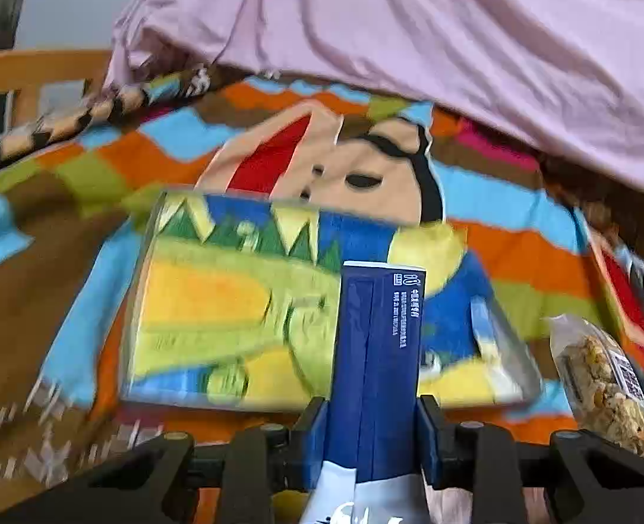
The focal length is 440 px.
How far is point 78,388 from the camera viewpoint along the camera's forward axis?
246 millimetres

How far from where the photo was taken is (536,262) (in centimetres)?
52.6

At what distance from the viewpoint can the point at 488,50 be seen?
2.129ft

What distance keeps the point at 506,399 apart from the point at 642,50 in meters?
0.64

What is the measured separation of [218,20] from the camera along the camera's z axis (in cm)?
72.3

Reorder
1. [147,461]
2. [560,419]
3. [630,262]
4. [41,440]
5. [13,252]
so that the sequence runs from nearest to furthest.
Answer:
[147,461] < [41,440] < [13,252] < [560,419] < [630,262]

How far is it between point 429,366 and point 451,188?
0.931 feet

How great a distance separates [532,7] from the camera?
59.1cm

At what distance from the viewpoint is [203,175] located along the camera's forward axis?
477mm

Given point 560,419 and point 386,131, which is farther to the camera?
point 386,131

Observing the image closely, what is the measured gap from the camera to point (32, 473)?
0.555ft

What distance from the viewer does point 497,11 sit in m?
0.62

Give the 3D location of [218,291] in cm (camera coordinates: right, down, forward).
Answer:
(-9.2, 2.5, 38.7)

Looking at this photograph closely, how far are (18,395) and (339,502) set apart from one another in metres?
0.20

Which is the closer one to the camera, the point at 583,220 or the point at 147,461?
the point at 147,461

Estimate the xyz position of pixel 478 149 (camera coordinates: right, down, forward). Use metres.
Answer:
(0.237, -0.177, 0.635)

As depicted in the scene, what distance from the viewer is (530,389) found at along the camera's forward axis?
36.3 centimetres

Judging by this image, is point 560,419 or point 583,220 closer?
point 560,419

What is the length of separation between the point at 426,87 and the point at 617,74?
32.4 cm

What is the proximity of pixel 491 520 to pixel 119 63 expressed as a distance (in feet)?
2.75

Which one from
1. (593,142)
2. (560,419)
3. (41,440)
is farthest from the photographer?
(593,142)

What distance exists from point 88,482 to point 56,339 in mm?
219

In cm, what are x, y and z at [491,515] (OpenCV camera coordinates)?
(2.7, 4.1, 5.8)
